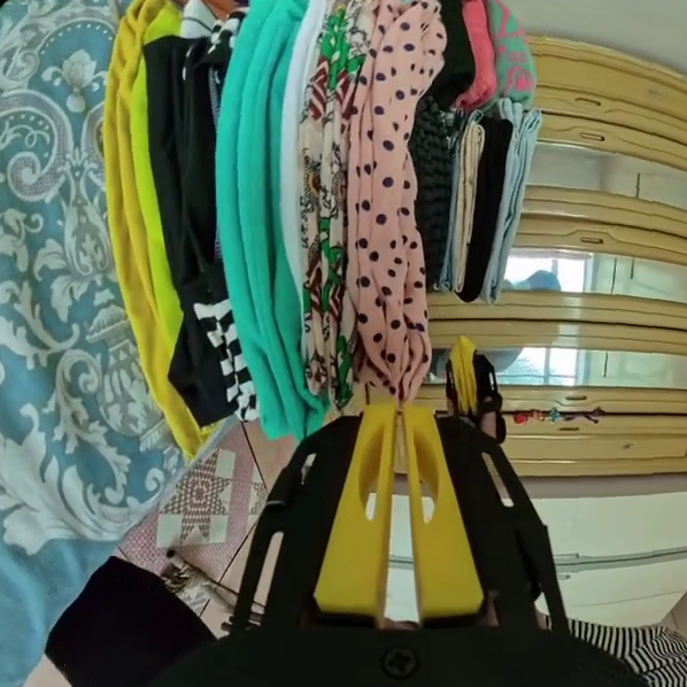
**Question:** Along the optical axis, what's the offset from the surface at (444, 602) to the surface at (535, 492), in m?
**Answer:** about 1.132 m

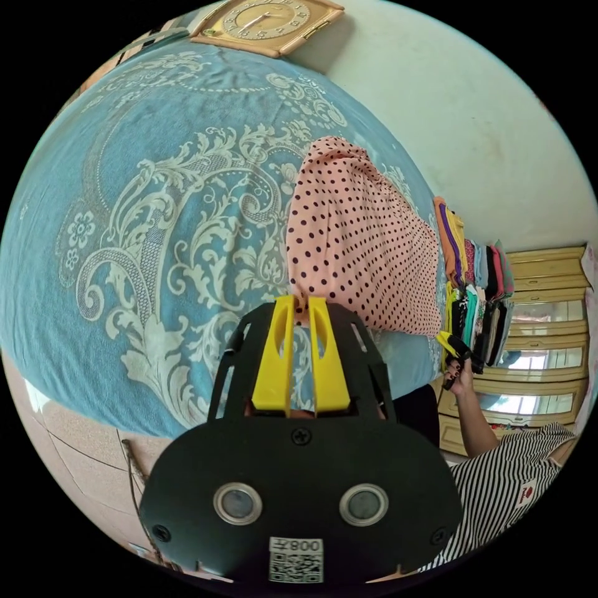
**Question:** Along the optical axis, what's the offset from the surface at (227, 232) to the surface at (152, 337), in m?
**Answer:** about -0.043 m

